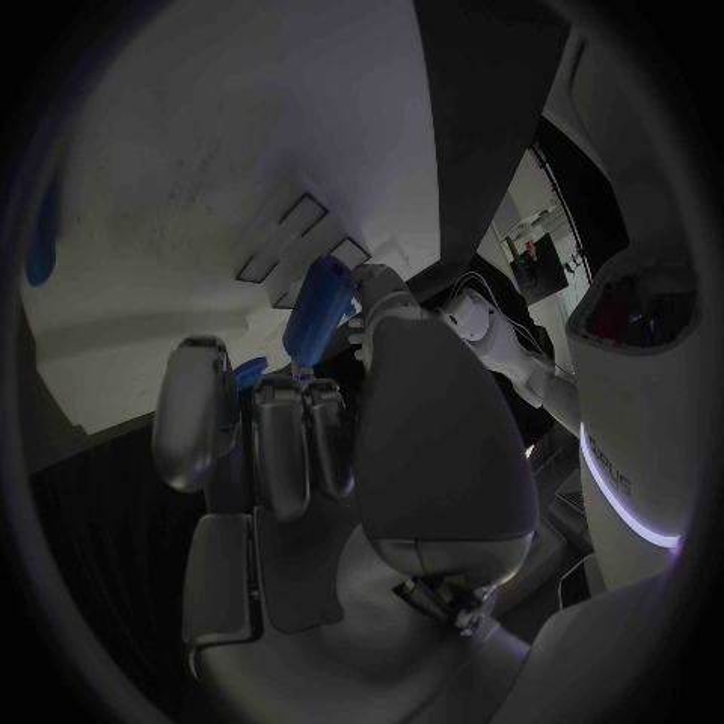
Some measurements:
Range to the surface at 236,267 in mm? No need to be exact. Leave out the unit. 92
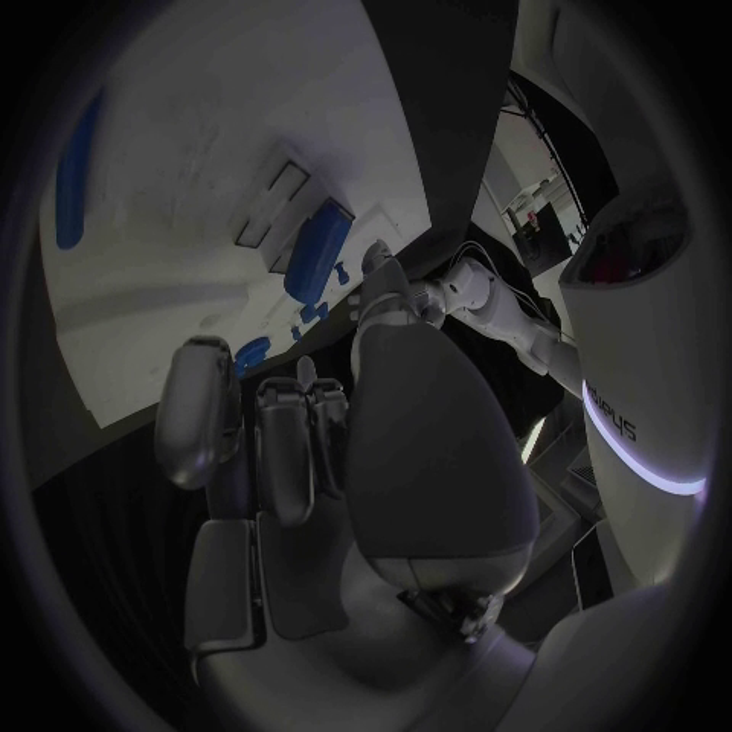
Range to the surface at 278,296 in mm? No need to be exact. Leave out the unit. 226
